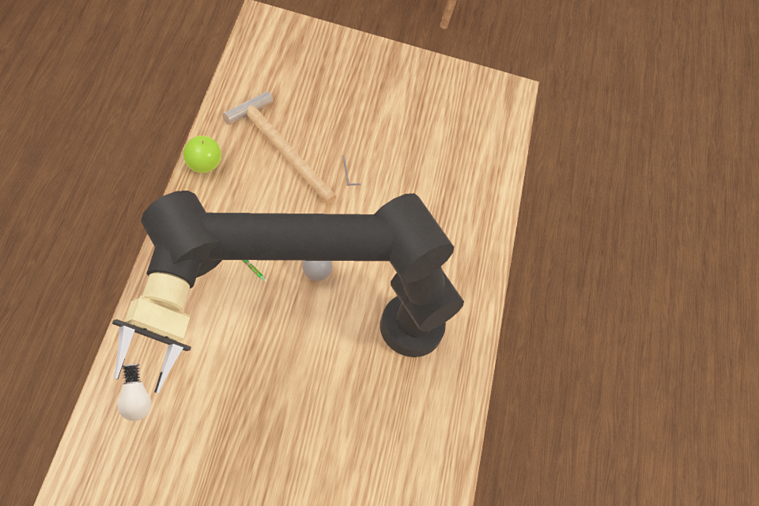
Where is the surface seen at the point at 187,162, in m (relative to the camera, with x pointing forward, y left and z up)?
(1.837, 0.371, 0.175)

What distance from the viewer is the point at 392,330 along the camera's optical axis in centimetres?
172.8

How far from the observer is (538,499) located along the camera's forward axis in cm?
247.3

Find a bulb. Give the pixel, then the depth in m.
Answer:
[133,395], 1.288 m

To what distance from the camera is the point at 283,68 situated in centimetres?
205.3

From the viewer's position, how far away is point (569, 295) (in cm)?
282.2

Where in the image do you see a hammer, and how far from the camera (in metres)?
(278,141), 1.918 metres

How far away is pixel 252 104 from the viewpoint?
1.954 m

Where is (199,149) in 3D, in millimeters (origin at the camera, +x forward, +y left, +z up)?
(1822, 346, 198)

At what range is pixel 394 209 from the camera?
4.539 ft

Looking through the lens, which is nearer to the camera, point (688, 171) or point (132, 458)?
point (132, 458)

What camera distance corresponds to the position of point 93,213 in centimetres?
268.1

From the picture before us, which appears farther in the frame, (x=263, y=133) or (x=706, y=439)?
(x=706, y=439)

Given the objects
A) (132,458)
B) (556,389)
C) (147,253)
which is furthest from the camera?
(556,389)

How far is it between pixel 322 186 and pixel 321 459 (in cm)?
55.2

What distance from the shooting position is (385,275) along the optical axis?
71.92 inches

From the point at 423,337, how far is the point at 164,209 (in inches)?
22.75

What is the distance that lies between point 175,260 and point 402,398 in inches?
21.58

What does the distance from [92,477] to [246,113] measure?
0.795 metres
